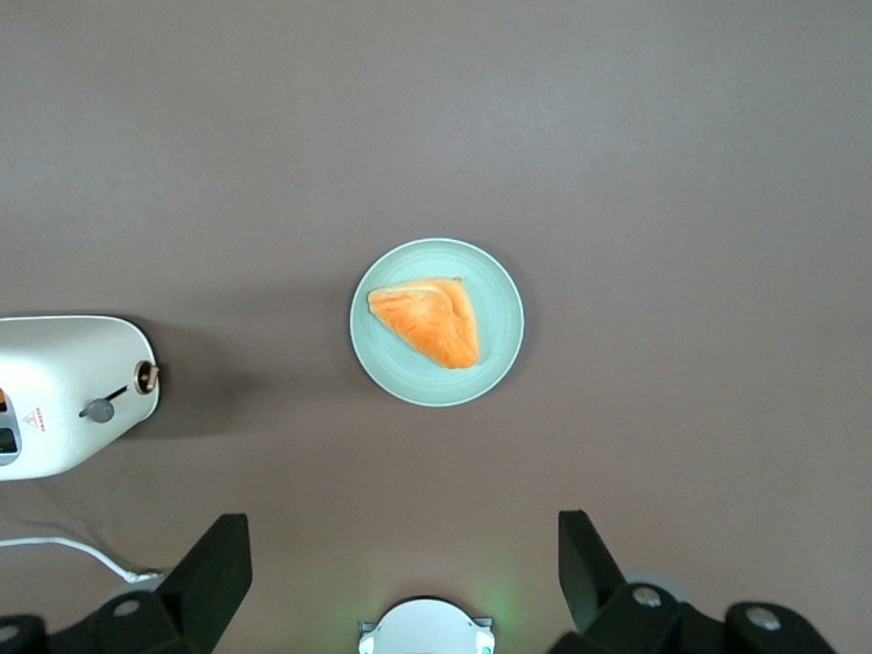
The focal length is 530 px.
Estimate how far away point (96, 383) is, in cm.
51.9
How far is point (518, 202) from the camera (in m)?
0.59
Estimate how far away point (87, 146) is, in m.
0.57
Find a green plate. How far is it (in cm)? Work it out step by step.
Location: (398, 368)
Edges: (350, 322), (523, 322)
Size in pixels = 523 − 350 = 173 px
Real size ≈ 20.0 cm
Depth = focal length × real size ÷ size in pixels = 530 × 20.0 ÷ 173 = 61.3 cm
